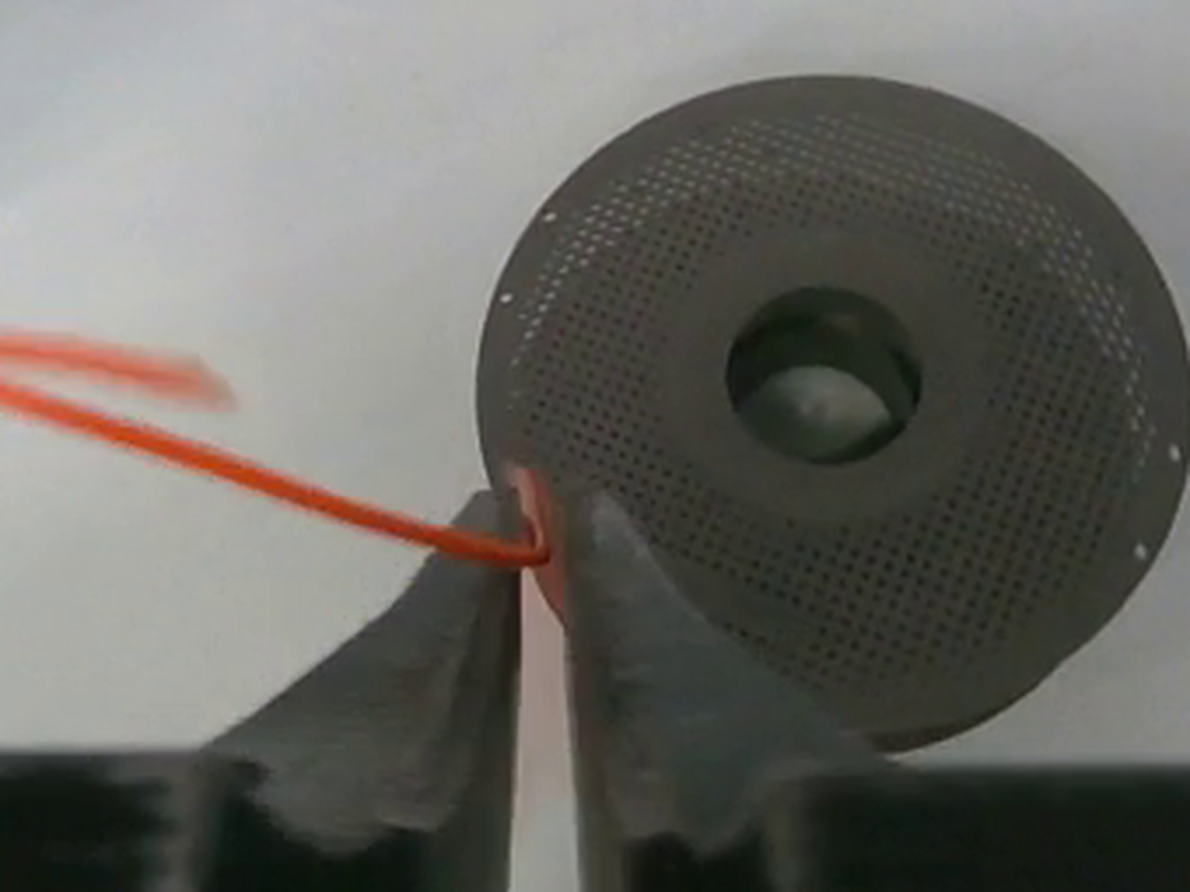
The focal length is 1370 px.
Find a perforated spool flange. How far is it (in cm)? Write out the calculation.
Position in the image: (922, 575)
Endpoints: (575, 172), (1142, 570)
Apparent size = sqrt((1142 - 575)^2 + (570 - 172)^2) = 693 px
Actual size: about 19.8 cm
Depth = focal length * actual size / apparent size = 1370 * 19.8 / 693 = 39.1 cm
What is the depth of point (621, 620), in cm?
10.3
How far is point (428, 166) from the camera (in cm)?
51.0
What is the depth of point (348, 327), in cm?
48.9
